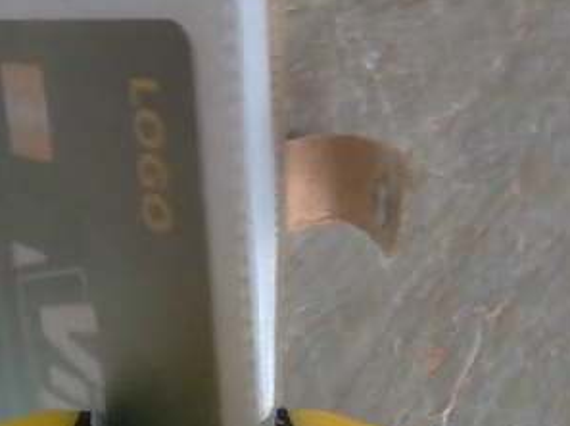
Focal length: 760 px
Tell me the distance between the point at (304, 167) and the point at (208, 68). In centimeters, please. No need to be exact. 11
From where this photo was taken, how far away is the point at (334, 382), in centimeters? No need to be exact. 21
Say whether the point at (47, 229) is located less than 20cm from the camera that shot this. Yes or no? yes
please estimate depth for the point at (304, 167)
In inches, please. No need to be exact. 7
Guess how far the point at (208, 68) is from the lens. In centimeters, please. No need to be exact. 7
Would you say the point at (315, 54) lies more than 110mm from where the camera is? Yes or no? yes
